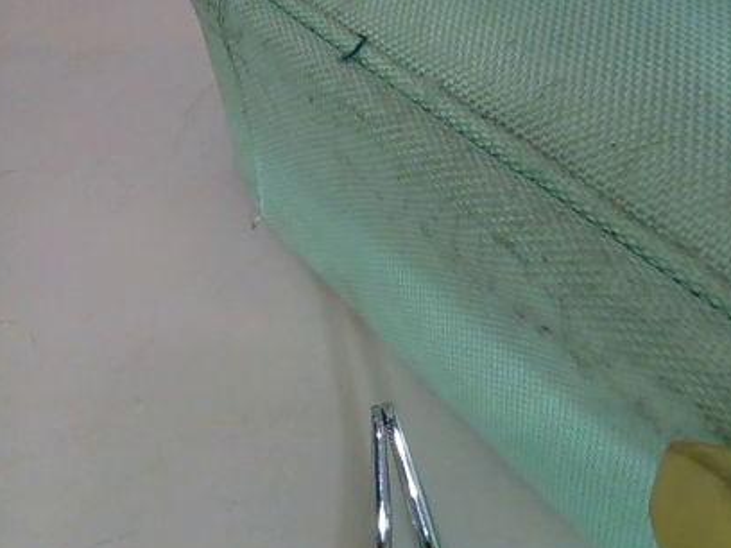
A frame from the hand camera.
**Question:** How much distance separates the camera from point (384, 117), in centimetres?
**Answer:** Roughly 13.8 cm

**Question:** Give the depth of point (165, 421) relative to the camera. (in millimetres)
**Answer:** Roughly 185 mm

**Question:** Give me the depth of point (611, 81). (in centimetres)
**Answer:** Roughly 11.6 cm

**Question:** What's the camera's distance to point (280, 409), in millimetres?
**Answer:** Roughly 186 mm

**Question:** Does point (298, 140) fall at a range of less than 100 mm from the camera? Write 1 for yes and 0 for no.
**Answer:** 0

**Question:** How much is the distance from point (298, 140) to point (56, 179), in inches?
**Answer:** Roughly 4.7 in

